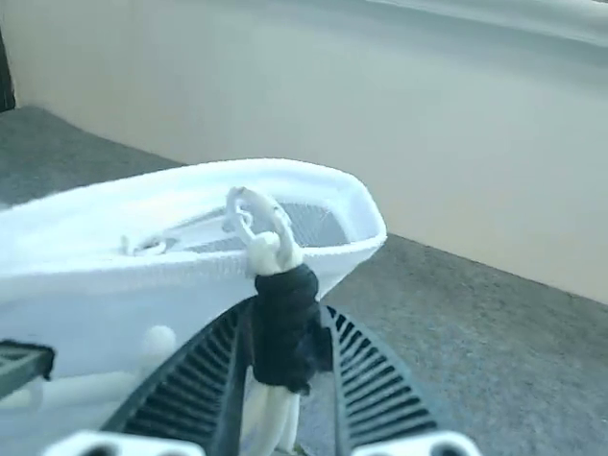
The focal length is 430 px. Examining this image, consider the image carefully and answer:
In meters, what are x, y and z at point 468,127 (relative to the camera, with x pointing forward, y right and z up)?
(0.466, 0.178, 0.109)

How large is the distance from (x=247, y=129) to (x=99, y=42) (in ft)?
0.758

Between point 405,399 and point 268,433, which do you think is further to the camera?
point 268,433

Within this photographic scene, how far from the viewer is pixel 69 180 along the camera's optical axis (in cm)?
52.4

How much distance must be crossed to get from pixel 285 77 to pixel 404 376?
1.563 feet

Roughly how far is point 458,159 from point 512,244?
0.121 m

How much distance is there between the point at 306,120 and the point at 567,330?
35.8 cm

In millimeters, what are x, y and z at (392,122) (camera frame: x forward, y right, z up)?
(493, 101, 121)

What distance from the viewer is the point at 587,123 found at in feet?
1.394

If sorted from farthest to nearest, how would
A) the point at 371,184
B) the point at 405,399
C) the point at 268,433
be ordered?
1. the point at 371,184
2. the point at 268,433
3. the point at 405,399

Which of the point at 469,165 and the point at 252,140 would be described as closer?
the point at 469,165

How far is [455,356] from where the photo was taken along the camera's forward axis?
35.2 cm

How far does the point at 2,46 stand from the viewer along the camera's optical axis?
0.648 m

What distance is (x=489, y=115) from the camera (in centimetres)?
45.3

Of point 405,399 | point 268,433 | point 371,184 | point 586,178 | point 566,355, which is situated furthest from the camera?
point 371,184

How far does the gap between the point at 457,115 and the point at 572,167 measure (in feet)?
0.426

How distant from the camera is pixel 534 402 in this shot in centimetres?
32.3

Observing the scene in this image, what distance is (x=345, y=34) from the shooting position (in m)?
0.471

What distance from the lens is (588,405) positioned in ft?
1.070

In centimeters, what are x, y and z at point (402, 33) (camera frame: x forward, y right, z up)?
(45.1, 10.3, 20.3)

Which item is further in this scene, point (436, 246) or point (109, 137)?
point (109, 137)

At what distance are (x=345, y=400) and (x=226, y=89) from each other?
1.708 ft

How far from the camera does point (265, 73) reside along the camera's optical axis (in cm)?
52.3
